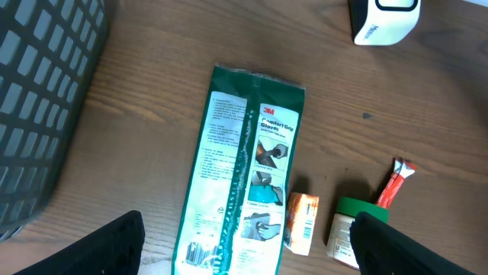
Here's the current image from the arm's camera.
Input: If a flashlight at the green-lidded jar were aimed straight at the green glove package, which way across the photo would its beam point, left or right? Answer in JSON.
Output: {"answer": "left"}
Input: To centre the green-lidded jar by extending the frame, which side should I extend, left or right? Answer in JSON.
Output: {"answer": "right"}
